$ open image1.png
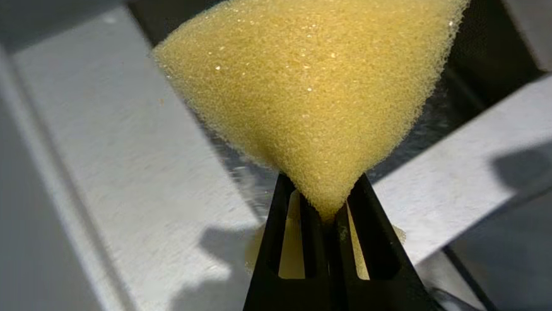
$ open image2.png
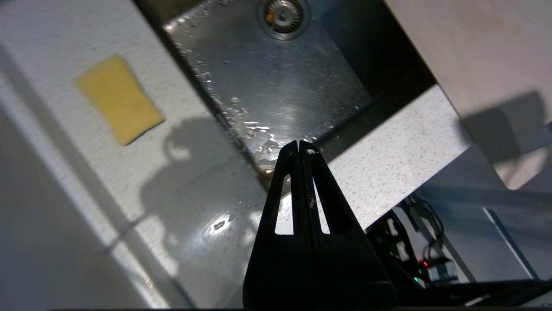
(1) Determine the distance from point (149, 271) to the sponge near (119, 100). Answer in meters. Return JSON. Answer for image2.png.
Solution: {"result_m": 0.207}
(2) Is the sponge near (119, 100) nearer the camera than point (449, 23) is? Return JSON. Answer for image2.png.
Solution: {"result": true}
